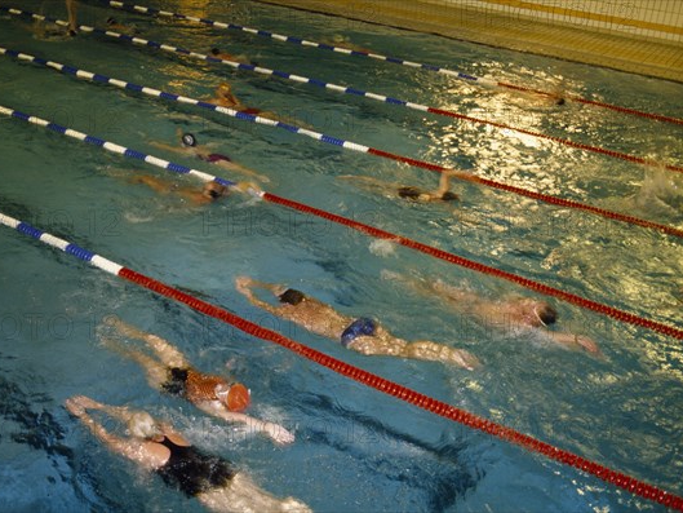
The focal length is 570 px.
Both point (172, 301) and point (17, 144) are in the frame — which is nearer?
point (172, 301)

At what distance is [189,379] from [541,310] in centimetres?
239

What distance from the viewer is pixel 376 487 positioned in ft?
9.91

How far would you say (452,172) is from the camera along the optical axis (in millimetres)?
6015

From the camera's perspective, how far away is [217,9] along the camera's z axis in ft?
39.9

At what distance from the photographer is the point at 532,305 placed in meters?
4.07

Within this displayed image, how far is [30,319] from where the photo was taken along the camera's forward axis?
3.97m

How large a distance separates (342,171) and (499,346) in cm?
289

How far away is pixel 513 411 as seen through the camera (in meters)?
3.50

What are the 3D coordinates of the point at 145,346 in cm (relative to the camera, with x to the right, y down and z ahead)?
(-130, 60, 377)

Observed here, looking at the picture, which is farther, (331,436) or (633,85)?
(633,85)

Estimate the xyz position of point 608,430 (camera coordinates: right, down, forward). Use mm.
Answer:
(1575, 1028, 3420)

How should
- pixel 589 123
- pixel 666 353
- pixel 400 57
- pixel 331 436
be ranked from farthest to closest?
pixel 400 57
pixel 589 123
pixel 666 353
pixel 331 436

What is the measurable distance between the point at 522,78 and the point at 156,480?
833cm

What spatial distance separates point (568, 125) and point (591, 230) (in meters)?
2.80

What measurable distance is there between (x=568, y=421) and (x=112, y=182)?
454 cm

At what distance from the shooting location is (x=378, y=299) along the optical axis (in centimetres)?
440

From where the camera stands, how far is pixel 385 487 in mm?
3021

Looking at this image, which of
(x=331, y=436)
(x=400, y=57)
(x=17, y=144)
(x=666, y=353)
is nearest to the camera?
(x=331, y=436)

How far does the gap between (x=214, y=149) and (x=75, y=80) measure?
3.01 meters

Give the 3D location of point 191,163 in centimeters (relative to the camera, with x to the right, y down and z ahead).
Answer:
(-159, -99, 607)

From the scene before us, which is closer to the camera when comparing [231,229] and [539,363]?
[539,363]

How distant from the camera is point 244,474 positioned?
2.99 m
